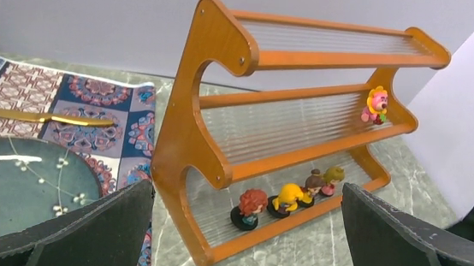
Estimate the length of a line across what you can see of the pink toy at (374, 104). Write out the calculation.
Actual size ≈ 6.5 cm
Edges: (372, 121), (378, 87)
Size in the image = √((378 - 372)² + (121 - 87)²) = 35 px
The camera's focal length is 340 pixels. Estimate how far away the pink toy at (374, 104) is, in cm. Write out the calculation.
Distance from the camera = focal length × actual size / size in the image = 340 × 6.5 / 35 = 63.1 cm
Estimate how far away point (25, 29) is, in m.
0.577
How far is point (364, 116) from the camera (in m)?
0.631
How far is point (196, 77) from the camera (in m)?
0.394
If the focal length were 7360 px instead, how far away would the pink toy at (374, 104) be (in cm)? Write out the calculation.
Distance from the camera = focal length × actual size / size in the image = 7360 × 6.5 / 35 = 1366.9 cm
